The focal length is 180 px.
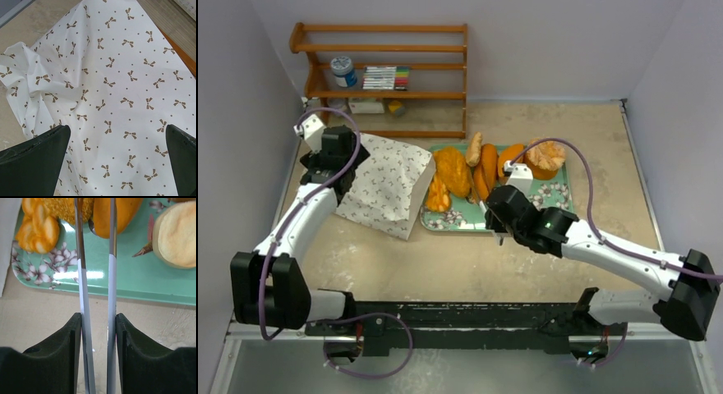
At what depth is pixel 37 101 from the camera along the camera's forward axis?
254 millimetres

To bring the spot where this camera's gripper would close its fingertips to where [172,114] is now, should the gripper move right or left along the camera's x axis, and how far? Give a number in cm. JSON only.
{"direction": "right", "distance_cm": 8.7}

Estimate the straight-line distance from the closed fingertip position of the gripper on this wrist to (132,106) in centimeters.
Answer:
9.8

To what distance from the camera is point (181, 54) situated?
338 millimetres

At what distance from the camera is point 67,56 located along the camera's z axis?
0.26m

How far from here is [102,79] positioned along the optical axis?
0.830 feet

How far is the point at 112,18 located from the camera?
0.869 feet

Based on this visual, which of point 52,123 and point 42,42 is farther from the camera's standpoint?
point 42,42

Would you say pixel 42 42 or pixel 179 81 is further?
pixel 42 42

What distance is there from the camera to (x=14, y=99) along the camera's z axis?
27.8 centimetres

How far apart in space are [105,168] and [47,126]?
0.312 feet

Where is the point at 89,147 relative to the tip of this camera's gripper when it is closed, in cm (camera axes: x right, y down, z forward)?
(-2.7, 4.1, 9.4)

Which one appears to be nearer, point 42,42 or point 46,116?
point 46,116

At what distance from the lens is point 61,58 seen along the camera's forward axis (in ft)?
0.87

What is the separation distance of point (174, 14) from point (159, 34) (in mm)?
152

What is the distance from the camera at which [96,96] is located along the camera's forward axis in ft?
0.82

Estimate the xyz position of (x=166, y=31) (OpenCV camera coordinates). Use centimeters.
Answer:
(14.2, -13.9, 35.2)

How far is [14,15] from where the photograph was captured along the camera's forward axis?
0.35 meters

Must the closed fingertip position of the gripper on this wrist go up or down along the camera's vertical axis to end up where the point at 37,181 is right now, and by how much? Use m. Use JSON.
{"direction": "down", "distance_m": 0.019}

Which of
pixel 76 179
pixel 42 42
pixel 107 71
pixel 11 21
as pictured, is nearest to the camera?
pixel 76 179

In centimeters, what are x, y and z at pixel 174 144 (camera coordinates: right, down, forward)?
(5.4, 3.3, 11.7)

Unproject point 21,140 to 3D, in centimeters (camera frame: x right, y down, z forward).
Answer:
(-11.7, 6.6, 29.2)

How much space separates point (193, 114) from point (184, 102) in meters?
0.02

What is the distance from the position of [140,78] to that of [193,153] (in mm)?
173

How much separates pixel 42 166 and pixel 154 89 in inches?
7.16

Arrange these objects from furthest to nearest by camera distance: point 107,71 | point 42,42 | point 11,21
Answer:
1. point 11,21
2. point 42,42
3. point 107,71

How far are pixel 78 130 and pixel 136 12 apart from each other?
0.637 ft
